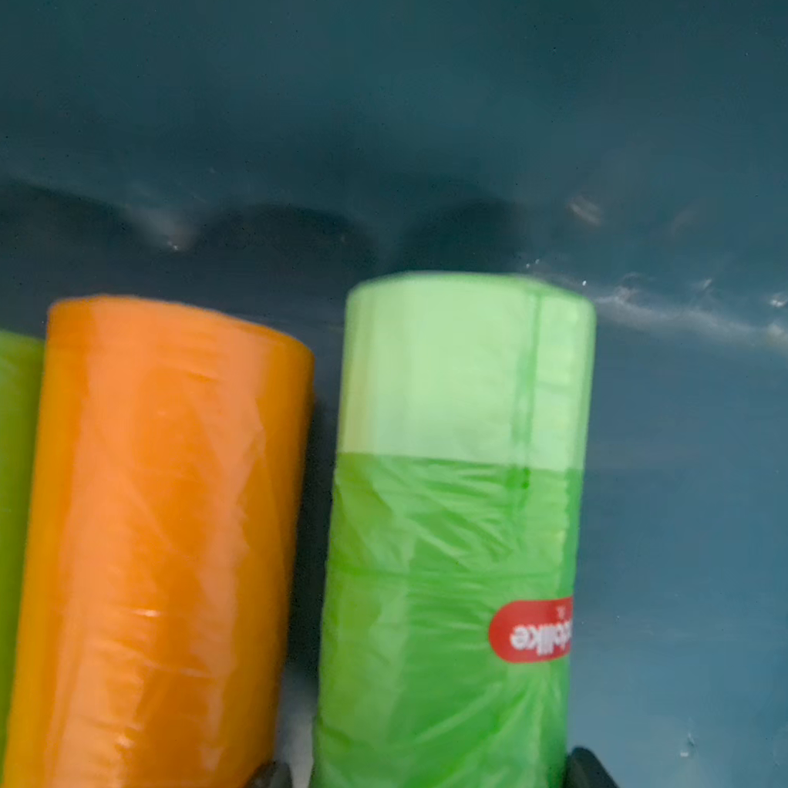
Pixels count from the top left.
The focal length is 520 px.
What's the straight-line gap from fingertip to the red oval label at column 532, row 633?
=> 3.7 centimetres.
